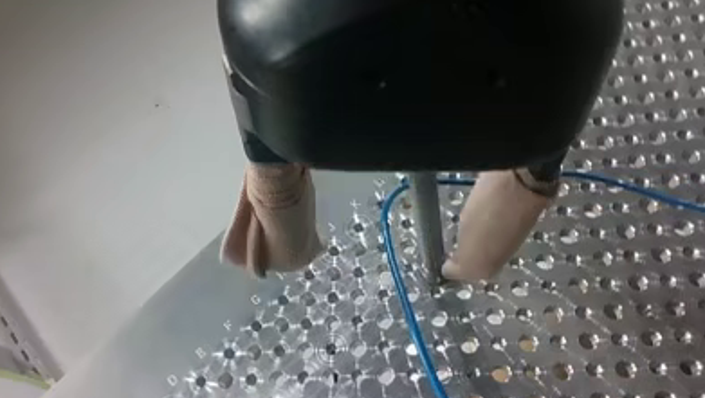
### Could you check which is nearer to the camera, the spot at pixel (69, 280) or the spot at pixel (606, 119)?
The spot at pixel (606, 119), I think.

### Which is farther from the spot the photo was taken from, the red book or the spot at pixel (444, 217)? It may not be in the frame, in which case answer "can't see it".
can't see it

